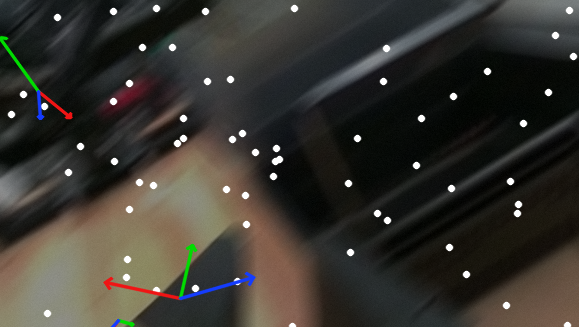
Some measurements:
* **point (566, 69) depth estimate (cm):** 31.3
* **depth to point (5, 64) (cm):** 51.8
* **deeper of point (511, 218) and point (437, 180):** point (437, 180)
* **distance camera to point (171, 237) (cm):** 50.6
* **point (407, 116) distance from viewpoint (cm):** 37.6
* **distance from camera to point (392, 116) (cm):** 37.4
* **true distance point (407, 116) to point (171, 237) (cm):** 25.1
